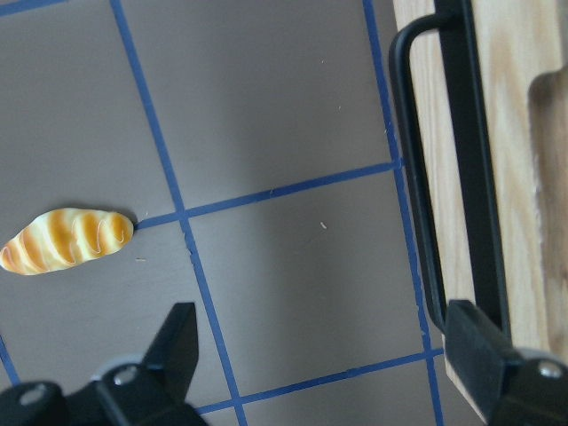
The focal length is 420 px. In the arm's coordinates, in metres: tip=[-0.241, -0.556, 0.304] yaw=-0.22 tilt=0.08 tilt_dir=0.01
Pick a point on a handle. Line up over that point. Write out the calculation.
Handle: at (453, 19)
Spot straight below the gripper: (285, 196)
Gap right in the picture ≈ 0.081 m
Gap up in the picture ≈ 0.126 m
Picture right, in the arm's axes = (cos(yaw), sin(yaw)) = (cos(-0.22), sin(-0.22)) = (0.976, -0.218)
Picture up, in the arm's axes = (-sin(yaw), cos(yaw)) = (0.218, 0.976)
Move = gap right · picture right + gap up · picture up = 0.081 · (0.976, -0.218) + 0.126 · (0.218, 0.976) = (0.107, 0.105) m
Target = tip + move = (-0.241, -0.556) + (0.107, 0.105) = (-0.134, -0.451) m
Length of the move = √(0.107² + 0.105²) = 0.150 m
Lined up to begin with (within 0.02 m)? 0.150 ≥ 0.02, so no
